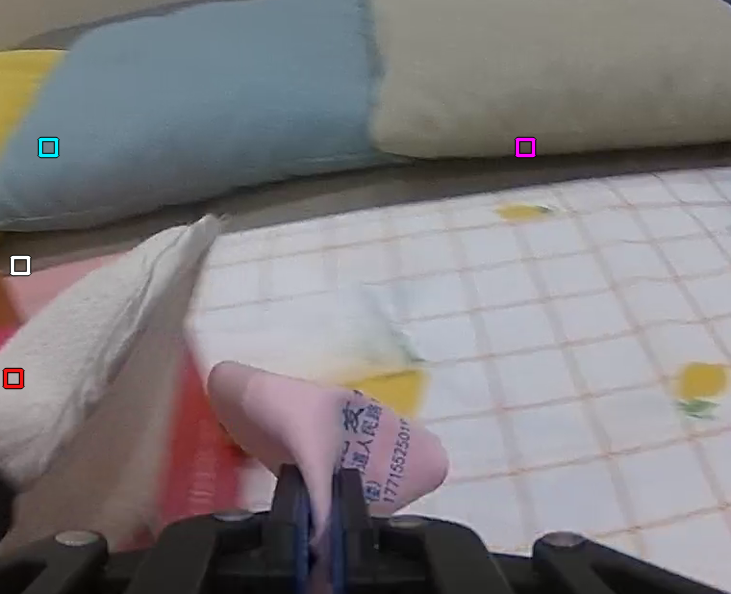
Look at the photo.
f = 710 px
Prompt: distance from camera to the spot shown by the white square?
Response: around 672 millimeters

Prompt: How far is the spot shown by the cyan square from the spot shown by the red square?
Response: around 592 millimeters

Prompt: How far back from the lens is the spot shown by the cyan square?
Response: around 664 millimeters

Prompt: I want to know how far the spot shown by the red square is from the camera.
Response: around 149 millimeters

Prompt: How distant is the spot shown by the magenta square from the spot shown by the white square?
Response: around 503 millimeters

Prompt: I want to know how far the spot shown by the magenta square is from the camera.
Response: around 624 millimeters

